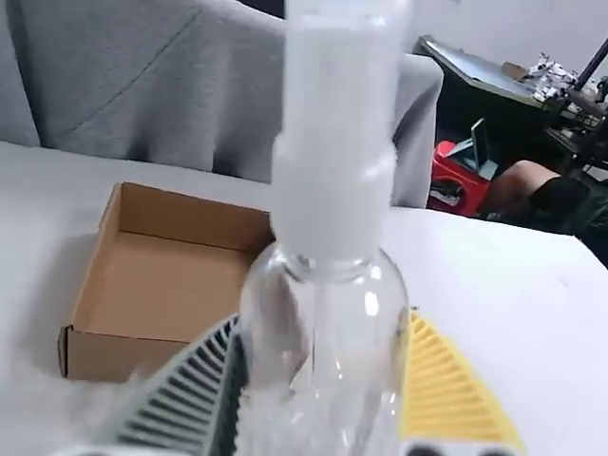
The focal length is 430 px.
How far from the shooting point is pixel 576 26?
6.757 ft

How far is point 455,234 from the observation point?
1.908 ft

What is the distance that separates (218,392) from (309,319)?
2.4cm

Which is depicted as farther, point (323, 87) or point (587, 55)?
point (587, 55)

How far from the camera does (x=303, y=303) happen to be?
9.5 cm

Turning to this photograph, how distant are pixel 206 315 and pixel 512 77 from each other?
6.470ft

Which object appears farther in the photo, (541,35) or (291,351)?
(541,35)

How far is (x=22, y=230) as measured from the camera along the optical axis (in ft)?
1.17

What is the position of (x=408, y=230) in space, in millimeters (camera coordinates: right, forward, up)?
(133, 551, -1)

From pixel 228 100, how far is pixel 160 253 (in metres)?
0.17

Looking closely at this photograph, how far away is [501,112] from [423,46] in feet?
1.53

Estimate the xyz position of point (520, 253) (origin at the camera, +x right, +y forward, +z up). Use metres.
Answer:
(0.299, 0.599, -0.032)

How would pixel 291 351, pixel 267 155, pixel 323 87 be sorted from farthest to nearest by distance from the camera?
pixel 267 155, pixel 291 351, pixel 323 87

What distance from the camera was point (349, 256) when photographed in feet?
0.29

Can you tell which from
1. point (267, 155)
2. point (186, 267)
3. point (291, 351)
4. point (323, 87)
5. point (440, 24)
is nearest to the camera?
point (323, 87)

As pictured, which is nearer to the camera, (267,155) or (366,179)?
(366,179)

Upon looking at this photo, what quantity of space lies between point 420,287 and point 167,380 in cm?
40.9

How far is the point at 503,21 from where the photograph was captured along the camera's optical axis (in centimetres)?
201.9

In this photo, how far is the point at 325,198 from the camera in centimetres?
8.0

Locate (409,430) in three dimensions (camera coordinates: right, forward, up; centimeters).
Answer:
(2.0, 8.4, -3.9)

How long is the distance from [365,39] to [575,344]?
530 mm

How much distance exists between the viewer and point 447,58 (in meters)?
1.73

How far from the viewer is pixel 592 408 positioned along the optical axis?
16.00 inches
